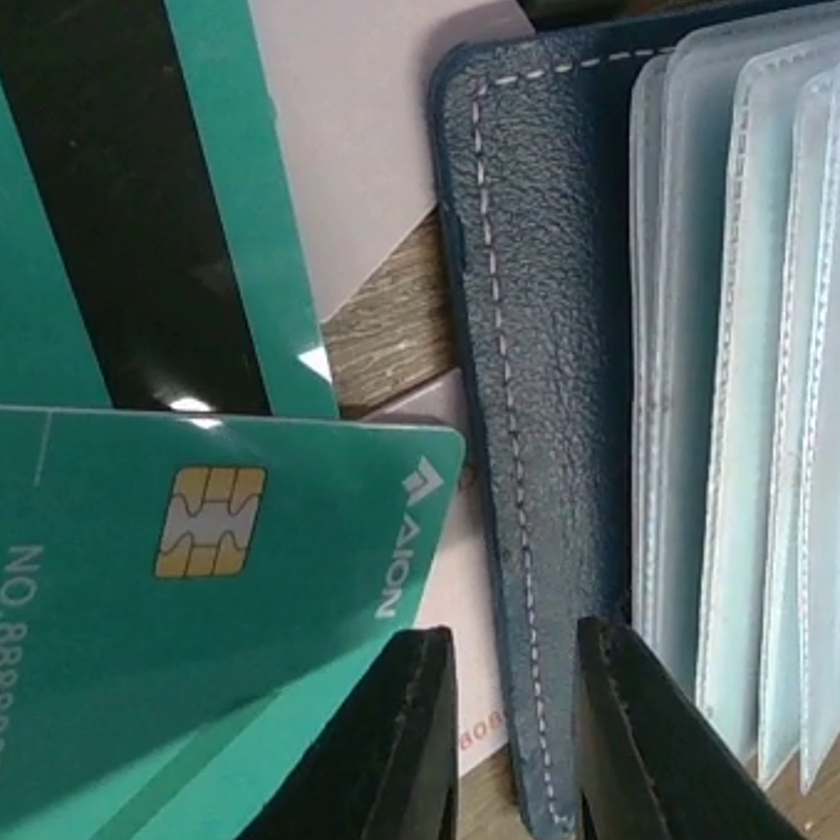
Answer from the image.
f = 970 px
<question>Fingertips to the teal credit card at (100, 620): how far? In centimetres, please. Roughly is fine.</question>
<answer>4 centimetres</answer>
